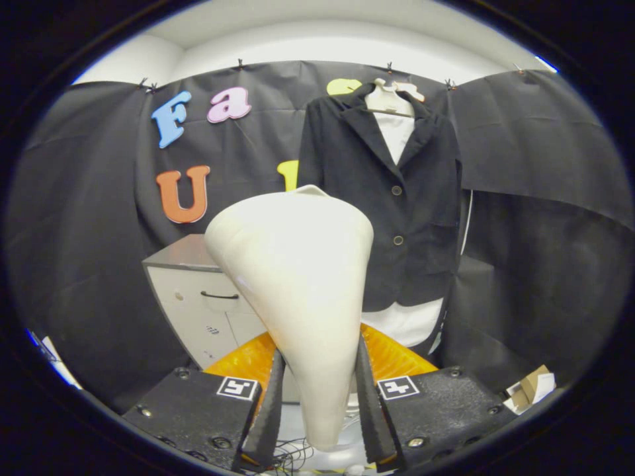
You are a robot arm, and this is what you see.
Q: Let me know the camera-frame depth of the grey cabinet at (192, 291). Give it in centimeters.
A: 47.7 centimeters.
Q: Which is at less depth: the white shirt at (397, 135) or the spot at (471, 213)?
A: The white shirt at (397, 135).
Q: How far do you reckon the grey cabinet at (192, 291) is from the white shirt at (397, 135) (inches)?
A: 25.1 inches.
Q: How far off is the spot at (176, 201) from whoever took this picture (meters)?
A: 0.699 meters.
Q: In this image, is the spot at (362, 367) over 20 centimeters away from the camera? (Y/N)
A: N.
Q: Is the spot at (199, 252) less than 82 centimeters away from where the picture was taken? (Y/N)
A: Y.
